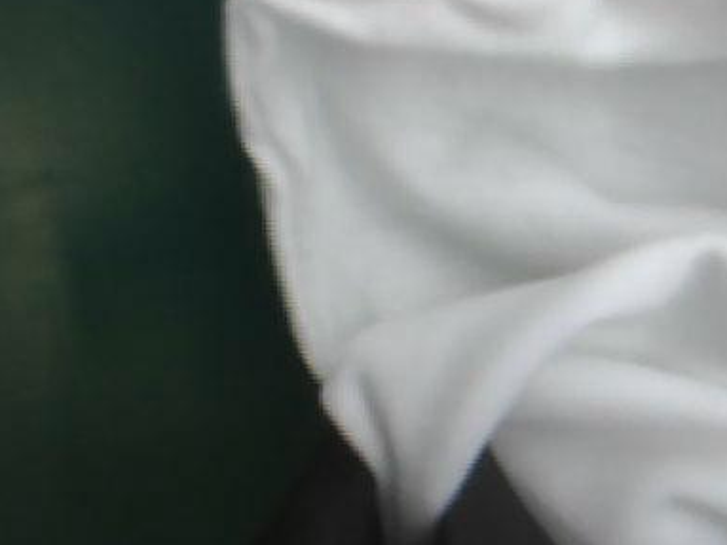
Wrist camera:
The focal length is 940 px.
(1) Range to the spot at pixel 500,225?
Solution: about 10.1 centimetres
(2) Which one is more in the foreground, the spot at pixel 217,131 or the spot at pixel 577,35?
Solution: the spot at pixel 577,35
(3) depth of the spot at pixel 479,217
Solution: about 10.1 centimetres
(4) Is the spot at pixel 156,0 at less than 5 centimetres from the camera?
Solution: no
(5) please estimate depth for the spot at pixel 329,266
Solution: about 10.6 centimetres
